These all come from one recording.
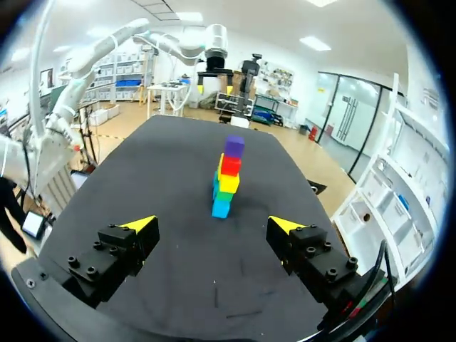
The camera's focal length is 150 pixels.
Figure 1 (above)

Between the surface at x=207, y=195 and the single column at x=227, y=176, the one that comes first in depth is the single column at x=227, y=176.
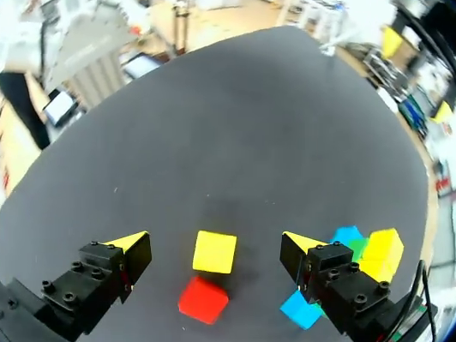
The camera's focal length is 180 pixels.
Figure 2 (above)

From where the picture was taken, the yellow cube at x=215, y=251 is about 12.5 centimeters away.
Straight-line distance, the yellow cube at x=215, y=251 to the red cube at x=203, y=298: 4.0 centimeters.
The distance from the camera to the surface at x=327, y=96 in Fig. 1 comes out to 320.5 centimeters.
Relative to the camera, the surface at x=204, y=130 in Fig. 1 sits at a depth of 65.2 centimeters.
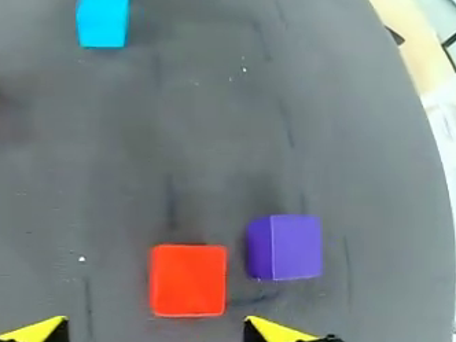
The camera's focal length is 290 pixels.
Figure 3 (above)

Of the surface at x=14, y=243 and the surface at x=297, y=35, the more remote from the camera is the surface at x=297, y=35.
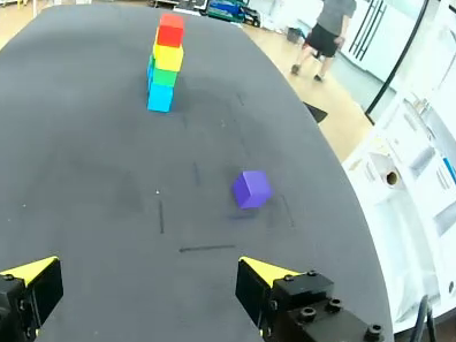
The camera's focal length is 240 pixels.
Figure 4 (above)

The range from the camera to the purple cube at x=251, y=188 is 25.8 centimeters.
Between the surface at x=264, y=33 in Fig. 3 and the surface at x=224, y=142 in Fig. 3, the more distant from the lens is the surface at x=264, y=33 in Fig. 3.
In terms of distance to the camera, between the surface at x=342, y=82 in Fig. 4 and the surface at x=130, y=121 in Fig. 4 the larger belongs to the surface at x=342, y=82 in Fig. 4.
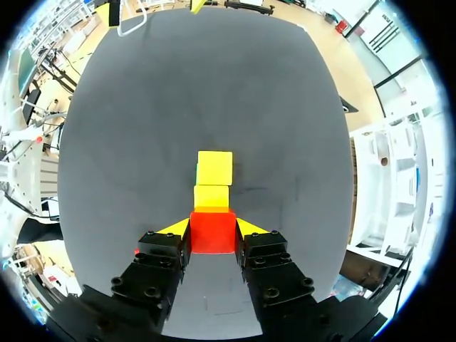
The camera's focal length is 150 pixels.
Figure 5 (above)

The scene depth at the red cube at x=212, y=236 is 10.5 centimeters.
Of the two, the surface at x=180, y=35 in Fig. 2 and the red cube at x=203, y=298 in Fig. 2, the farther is the surface at x=180, y=35 in Fig. 2.
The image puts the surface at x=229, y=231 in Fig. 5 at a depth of 10.5 centimeters.
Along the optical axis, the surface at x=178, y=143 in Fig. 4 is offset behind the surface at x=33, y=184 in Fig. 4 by 11.0 centimeters.
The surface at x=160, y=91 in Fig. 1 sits 323.0 centimeters from the camera.
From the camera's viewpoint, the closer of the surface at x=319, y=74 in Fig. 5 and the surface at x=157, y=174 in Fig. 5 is the surface at x=157, y=174 in Fig. 5.
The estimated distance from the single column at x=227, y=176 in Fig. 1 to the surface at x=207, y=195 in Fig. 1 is 9.3 centimeters.
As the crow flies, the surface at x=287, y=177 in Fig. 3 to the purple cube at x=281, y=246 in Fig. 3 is 5.3 centimeters.
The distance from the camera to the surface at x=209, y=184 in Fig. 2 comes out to 17.3 centimeters.
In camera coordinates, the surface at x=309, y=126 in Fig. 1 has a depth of 408.6 centimeters.
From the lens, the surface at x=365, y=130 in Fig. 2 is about 25.6 centimeters away.
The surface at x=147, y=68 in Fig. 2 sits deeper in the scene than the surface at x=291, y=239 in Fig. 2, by 65.4 centimeters.
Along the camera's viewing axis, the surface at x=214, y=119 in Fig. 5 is 22.4 centimeters out.
